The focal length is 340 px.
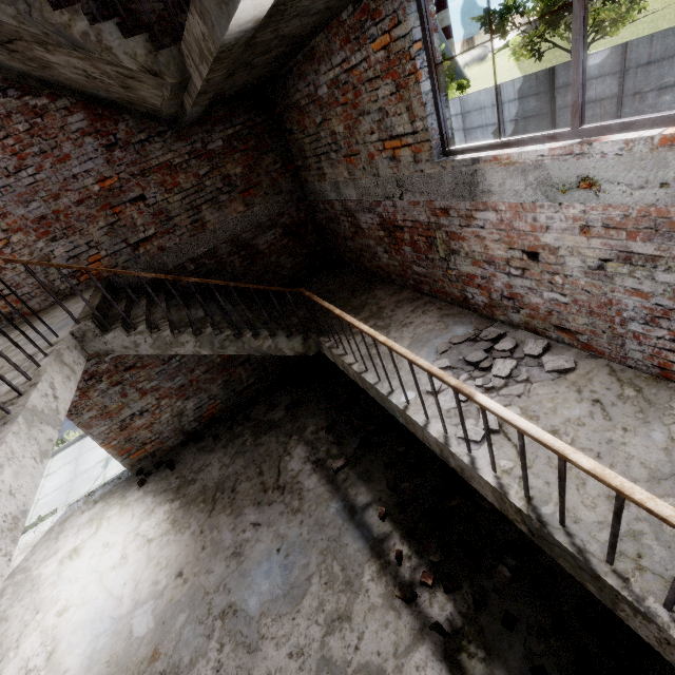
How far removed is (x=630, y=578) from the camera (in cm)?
184

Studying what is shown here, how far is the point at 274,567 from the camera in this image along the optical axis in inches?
173

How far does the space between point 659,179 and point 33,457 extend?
4.20 m

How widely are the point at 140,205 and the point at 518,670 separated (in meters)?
7.37

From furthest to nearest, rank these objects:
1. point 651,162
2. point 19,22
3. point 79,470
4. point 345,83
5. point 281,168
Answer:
point 79,470 > point 281,168 > point 345,83 > point 19,22 > point 651,162

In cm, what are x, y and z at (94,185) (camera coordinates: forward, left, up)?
(511, 368, 231)

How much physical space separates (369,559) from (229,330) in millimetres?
3329

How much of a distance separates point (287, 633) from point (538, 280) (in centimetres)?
458

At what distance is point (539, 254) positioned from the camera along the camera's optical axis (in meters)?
2.98

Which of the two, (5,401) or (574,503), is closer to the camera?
(574,503)

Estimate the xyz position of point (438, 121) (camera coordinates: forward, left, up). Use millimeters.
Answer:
(3270, -976, 2089)

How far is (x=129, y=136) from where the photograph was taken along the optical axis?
16.7 feet

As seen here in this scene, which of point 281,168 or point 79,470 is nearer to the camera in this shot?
point 281,168

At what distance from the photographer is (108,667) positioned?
4.14 metres

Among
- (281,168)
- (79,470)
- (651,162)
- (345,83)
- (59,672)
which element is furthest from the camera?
(79,470)

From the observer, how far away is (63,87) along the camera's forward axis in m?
4.52

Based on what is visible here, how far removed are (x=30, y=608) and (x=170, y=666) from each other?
3.13 metres

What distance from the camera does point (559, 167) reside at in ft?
8.06

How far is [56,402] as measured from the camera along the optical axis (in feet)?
8.75

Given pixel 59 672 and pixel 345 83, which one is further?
pixel 59 672

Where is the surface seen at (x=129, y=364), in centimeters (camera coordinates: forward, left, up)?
(619, 382, -49)

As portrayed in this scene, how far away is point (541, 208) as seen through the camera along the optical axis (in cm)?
274

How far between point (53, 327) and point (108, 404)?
2727 millimetres
